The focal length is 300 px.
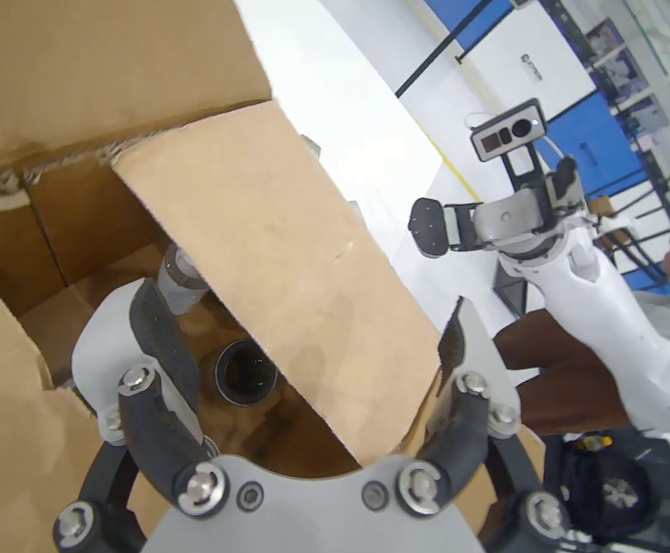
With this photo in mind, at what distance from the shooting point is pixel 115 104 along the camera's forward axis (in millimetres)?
134

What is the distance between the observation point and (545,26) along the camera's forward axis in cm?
307.0

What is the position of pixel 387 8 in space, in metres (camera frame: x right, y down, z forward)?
(0.566, -2.876, 3.134)

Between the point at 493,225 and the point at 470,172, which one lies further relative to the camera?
the point at 470,172

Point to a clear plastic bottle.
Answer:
(179, 279)

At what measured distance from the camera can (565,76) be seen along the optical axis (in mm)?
3193

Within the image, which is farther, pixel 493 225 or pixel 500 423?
pixel 493 225

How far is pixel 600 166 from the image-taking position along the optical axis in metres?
3.313

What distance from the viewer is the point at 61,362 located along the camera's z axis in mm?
204

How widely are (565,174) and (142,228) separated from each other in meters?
0.321

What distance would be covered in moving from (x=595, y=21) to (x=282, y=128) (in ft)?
20.311

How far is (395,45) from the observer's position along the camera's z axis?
9.480ft

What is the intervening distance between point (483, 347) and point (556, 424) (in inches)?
41.19

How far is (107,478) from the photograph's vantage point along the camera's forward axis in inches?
2.53

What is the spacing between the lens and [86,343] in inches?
3.15

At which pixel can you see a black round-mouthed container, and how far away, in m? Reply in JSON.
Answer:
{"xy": [246, 373], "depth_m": 0.247}

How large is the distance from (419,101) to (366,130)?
2.516 m

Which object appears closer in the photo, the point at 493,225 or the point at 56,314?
the point at 56,314

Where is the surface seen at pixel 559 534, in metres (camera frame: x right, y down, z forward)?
(0.052, 0.059, 0.061)
